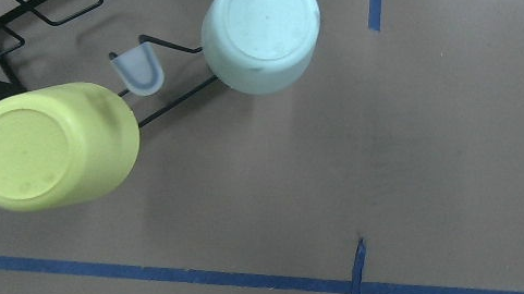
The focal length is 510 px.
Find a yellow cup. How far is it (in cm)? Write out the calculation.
Location: (50, 145)
Endpoints: (39, 89), (64, 205)
Size in the image = √((64 − 39)² + (205 − 89)²) = 119 px
True size ≈ 6.0 cm
Distance from the camera = focal length × true size ÷ size in the image = 510 × 6.0 ÷ 119 = 25.7 cm
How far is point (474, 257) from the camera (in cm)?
40.4
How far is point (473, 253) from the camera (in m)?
0.404
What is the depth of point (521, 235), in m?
0.407
